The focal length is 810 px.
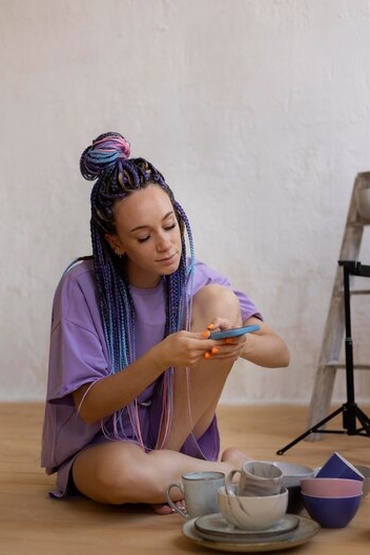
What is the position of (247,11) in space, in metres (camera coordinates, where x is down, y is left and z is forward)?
(-1.33, -0.31, 4.02)

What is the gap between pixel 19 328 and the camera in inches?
173

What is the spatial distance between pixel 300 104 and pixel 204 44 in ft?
1.95

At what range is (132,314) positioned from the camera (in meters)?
1.95

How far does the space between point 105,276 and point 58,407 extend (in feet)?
1.15

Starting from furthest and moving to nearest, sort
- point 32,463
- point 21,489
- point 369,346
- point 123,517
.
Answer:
point 369,346, point 32,463, point 21,489, point 123,517

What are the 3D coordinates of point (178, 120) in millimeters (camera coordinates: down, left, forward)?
(-814, 35, 4171)

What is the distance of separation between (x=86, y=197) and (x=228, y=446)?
197 centimetres

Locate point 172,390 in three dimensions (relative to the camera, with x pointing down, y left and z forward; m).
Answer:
(0.27, 0.03, 1.92)

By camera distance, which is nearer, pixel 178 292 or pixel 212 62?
pixel 178 292

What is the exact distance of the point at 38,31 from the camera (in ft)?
14.5

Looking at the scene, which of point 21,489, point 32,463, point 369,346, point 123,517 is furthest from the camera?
point 369,346

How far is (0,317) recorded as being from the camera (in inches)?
175

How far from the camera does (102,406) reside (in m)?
1.76

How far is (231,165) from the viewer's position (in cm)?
408

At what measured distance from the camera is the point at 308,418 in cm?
316

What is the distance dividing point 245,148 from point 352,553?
2.81 m

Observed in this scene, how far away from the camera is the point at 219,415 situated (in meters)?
3.65

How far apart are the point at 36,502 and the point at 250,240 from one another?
2277mm

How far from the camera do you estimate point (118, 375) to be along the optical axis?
68.5 inches

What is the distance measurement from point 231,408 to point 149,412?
1.96 meters

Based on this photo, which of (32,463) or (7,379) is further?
(7,379)

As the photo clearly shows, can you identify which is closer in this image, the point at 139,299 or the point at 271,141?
the point at 139,299
